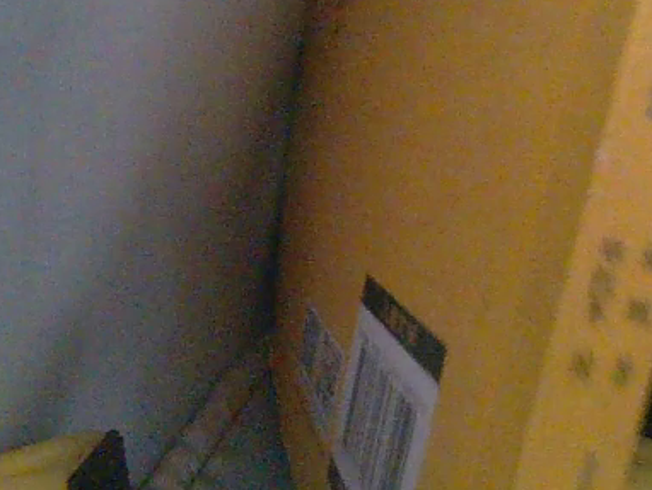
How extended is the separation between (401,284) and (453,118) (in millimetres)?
24

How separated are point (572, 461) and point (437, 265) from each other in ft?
0.09

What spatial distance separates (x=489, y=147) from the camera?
0.07m

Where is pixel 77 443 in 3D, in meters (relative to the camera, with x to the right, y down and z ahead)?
(-0.031, 0.025, 0.085)

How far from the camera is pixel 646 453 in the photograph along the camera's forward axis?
0.262 feet

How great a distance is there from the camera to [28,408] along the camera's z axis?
9.9cm

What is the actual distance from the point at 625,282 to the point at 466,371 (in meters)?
0.02

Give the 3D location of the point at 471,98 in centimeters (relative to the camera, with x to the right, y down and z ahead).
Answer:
(1.7, -1.7, 7.9)

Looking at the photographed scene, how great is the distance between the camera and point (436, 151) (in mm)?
87

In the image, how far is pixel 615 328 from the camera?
6.0 centimetres

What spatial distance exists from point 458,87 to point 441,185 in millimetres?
12

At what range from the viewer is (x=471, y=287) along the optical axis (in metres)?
0.07

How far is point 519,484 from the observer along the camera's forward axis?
6.3 centimetres

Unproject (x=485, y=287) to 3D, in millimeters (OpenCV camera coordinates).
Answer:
(17, 4, 72)

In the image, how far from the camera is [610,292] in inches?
2.33

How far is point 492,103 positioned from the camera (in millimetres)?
74
